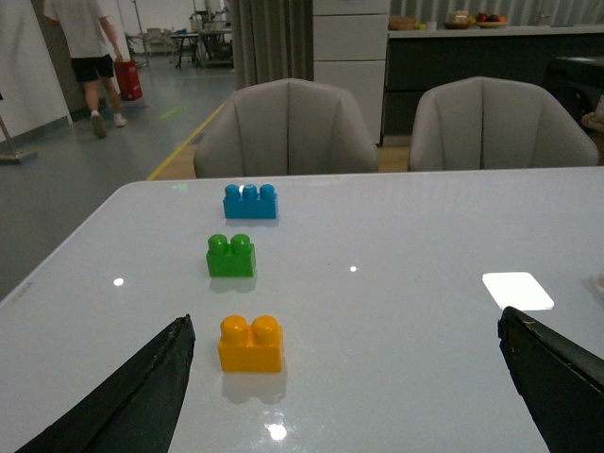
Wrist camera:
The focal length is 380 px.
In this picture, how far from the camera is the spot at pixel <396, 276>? ~545 millimeters
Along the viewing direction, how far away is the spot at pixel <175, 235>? ~673 millimeters
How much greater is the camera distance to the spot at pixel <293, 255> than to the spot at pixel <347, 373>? ~201 millimeters
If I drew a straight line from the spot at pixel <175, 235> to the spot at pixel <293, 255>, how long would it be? ~228 millimeters
